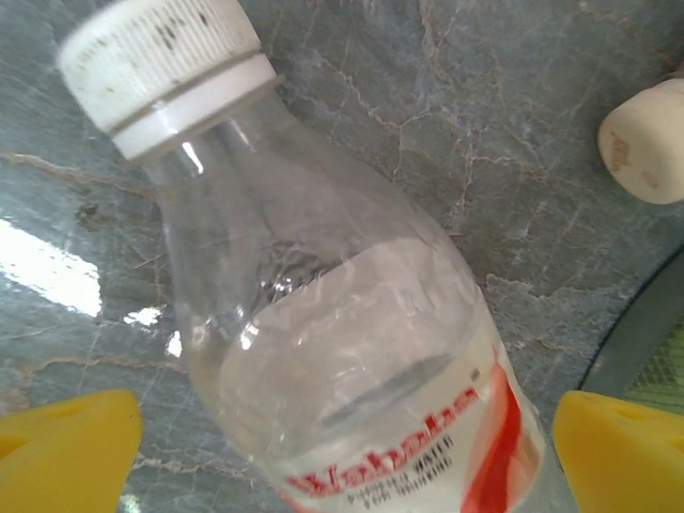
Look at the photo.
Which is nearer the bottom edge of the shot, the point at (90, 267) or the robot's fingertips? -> The robot's fingertips.
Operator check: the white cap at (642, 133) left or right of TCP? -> Right.
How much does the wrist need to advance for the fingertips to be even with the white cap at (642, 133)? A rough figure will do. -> Roughly 2 in.
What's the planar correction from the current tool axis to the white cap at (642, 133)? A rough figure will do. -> Right 3 in and up 2 in.
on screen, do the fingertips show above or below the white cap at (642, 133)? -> Below.
